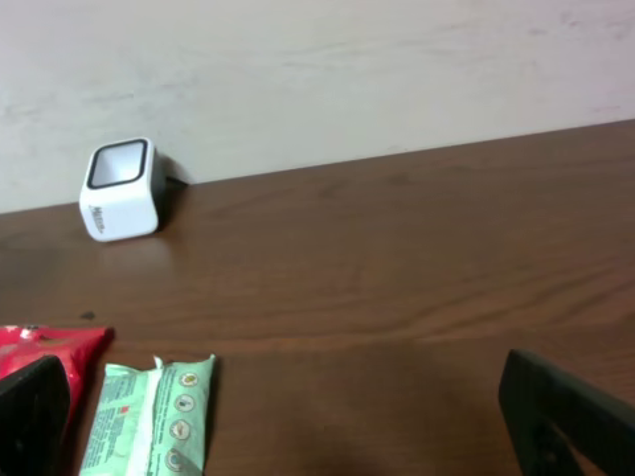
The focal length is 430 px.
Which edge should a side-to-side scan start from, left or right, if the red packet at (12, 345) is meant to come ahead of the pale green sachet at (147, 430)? left
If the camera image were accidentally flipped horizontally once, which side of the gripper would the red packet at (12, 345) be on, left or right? right
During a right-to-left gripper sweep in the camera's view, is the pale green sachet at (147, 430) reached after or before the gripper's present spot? after
